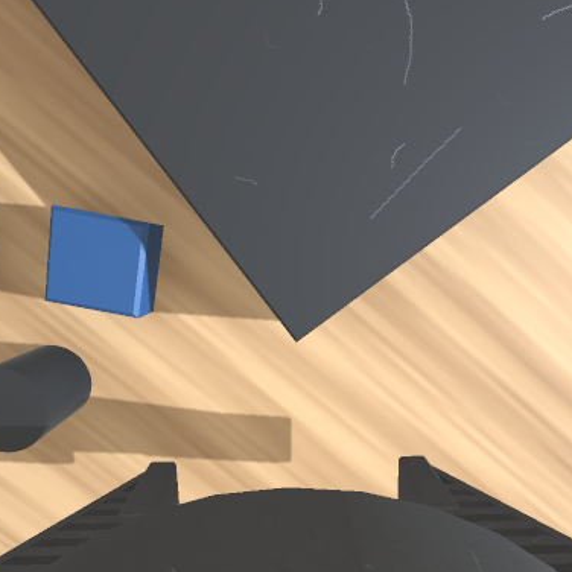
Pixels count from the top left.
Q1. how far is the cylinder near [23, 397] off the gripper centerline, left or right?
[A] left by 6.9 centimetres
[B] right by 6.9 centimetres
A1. A

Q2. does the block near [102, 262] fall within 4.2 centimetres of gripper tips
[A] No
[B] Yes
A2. A

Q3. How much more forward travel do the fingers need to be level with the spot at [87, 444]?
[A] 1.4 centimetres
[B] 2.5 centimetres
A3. B

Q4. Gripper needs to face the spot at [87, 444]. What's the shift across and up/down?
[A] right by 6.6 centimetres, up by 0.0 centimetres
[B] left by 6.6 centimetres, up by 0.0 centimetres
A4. B

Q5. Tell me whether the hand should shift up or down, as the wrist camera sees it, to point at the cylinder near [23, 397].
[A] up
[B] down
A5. A

